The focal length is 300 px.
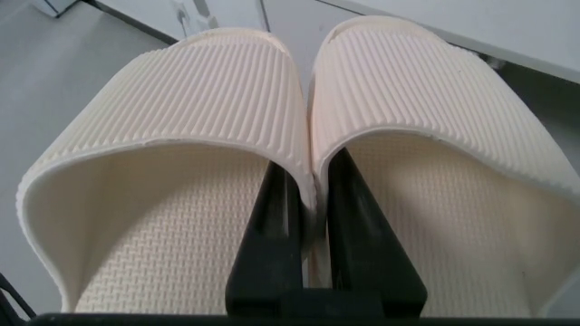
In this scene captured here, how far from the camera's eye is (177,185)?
201 millimetres

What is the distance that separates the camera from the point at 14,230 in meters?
1.149

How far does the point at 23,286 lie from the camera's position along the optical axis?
1037 mm

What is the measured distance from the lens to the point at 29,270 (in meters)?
1.060

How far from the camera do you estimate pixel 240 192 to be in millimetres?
196

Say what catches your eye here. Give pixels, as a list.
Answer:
- slippers (217,100)
